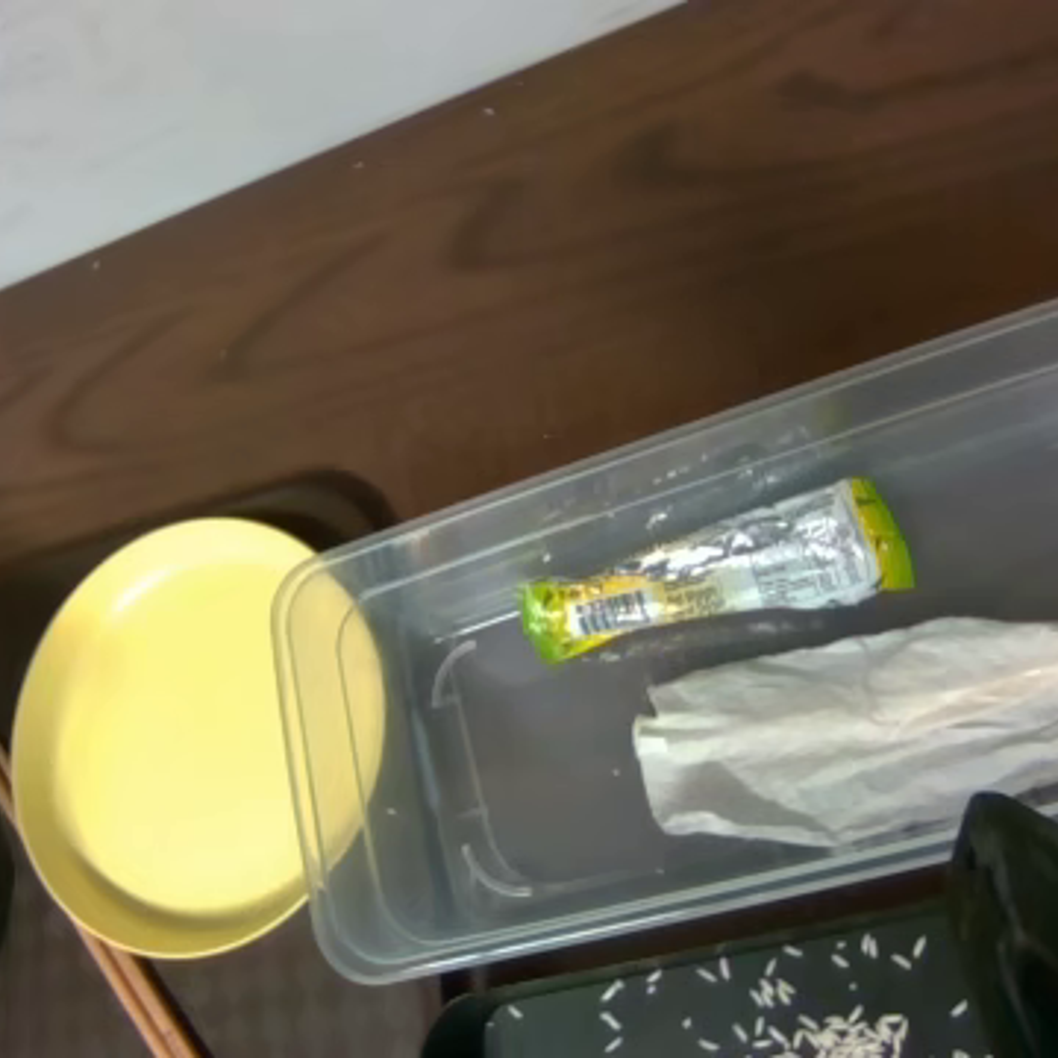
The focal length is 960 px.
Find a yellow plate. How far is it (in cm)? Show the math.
Location: (154, 792)
Opposite edges: (156, 956), (163, 530)
Span in pixels = √((163 - 156)² + (956 - 530)²) = 426 px
Real span ≈ 18.5 cm
Depth = focal length × real span / span in pixels = 960 × 18.5 / 426 = 41.7 cm
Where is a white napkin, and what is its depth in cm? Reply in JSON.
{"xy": [833, 745], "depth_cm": 31.9}
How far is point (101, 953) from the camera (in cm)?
41.2
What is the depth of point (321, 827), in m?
0.290
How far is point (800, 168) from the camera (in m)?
0.413
